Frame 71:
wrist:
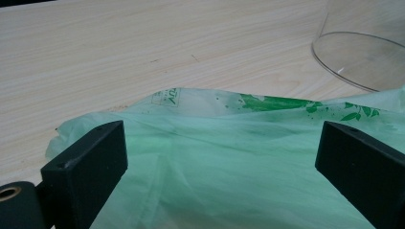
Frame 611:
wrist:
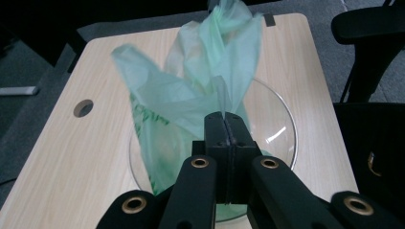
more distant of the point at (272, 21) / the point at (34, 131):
the point at (34, 131)
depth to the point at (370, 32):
40.5 cm
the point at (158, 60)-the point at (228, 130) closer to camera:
the point at (228, 130)
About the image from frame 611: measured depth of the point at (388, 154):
38.8 cm
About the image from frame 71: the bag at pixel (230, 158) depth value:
15.3 cm
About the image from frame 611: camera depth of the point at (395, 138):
39.2 cm
